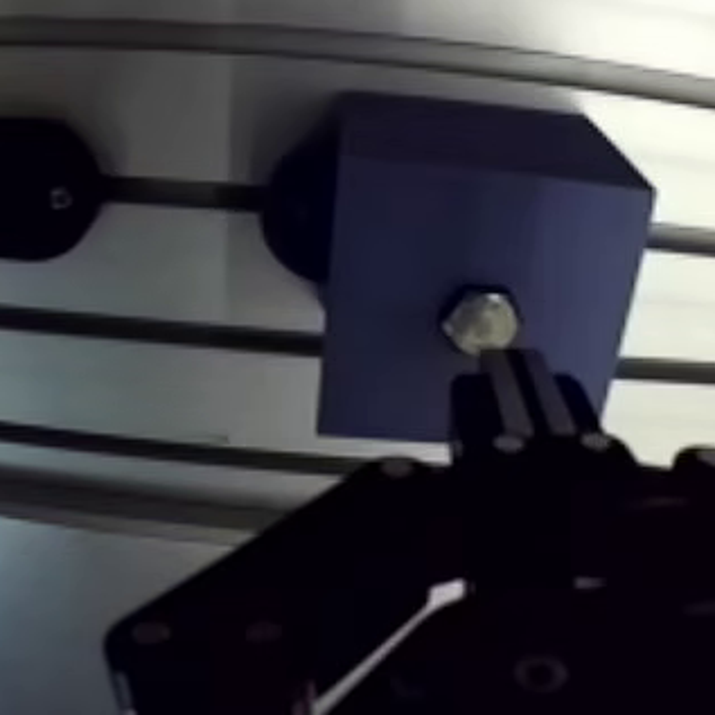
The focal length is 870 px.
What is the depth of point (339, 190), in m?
0.193
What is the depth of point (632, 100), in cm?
25.3
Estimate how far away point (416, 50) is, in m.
0.252
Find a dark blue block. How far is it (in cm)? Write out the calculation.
Location: (492, 195)
Edges: (330, 264), (631, 282)
Size in the image = √((631 − 330)² + (282 − 264)²) = 302 px
True size ≈ 7.3 cm
Depth = focal length × true size ÷ size in the image = 870 × 7.3 ÷ 302 = 21.0 cm
